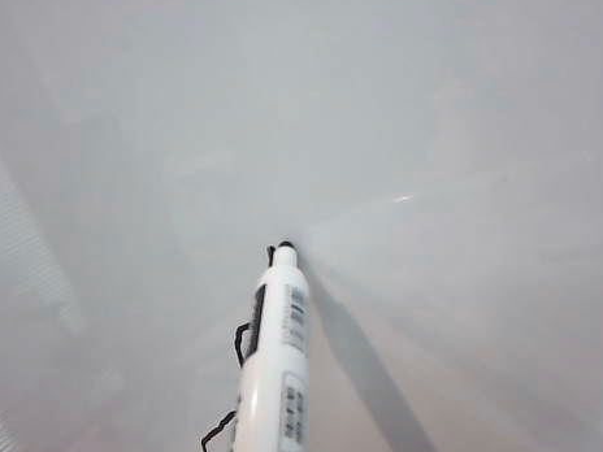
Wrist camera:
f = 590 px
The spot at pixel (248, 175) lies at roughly 0.182m from the camera.
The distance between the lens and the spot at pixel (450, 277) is 0.154m.
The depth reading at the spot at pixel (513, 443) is 0.165m.
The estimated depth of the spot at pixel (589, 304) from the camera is 0.135m.
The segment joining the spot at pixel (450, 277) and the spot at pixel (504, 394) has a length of 0.037m.
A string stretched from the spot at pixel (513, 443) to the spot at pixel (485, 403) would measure 0.014m.
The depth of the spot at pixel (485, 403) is 0.165m.
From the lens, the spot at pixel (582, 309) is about 0.136m away.
